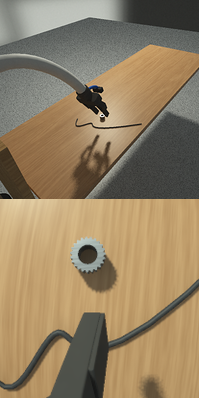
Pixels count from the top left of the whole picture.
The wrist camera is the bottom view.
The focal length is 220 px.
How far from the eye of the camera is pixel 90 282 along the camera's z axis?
0.20 metres

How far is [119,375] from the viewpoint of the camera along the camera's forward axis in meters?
0.20

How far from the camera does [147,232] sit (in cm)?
19.7

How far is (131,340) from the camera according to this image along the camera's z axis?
201 millimetres

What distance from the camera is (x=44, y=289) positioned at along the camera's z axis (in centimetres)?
20.0
